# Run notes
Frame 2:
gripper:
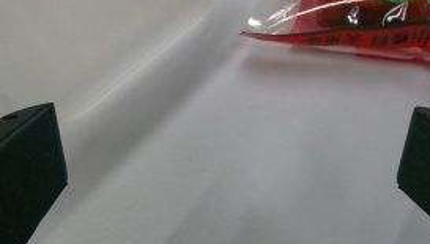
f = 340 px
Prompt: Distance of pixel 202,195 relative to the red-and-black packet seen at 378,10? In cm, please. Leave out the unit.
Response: 11.7

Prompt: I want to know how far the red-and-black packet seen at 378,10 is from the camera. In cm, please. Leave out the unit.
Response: 16.0

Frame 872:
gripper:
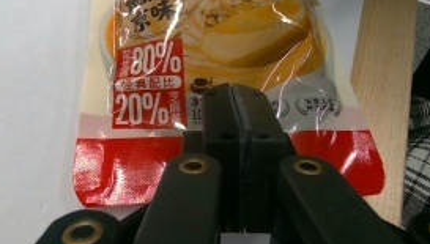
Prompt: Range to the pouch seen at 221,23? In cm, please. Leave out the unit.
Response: 10.2

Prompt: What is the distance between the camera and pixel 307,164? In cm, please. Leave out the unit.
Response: 7.7

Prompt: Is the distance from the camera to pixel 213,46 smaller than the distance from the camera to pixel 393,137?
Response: Yes.

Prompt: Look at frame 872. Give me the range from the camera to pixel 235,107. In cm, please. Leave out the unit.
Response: 9.2

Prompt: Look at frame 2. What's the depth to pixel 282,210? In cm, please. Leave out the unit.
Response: 13.6

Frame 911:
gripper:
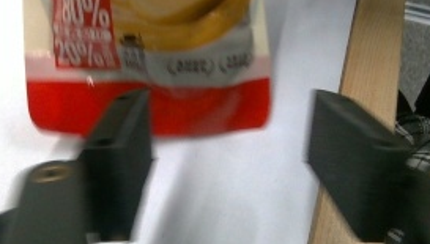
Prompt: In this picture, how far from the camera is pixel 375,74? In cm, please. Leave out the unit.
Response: 17.6

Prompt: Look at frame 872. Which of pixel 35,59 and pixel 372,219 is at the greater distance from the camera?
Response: pixel 35,59

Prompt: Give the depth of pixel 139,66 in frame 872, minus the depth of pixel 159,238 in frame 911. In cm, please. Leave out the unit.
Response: -2.6

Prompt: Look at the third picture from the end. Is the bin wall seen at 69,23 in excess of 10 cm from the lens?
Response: Yes.

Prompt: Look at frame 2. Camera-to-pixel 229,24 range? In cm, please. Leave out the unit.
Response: 20.1

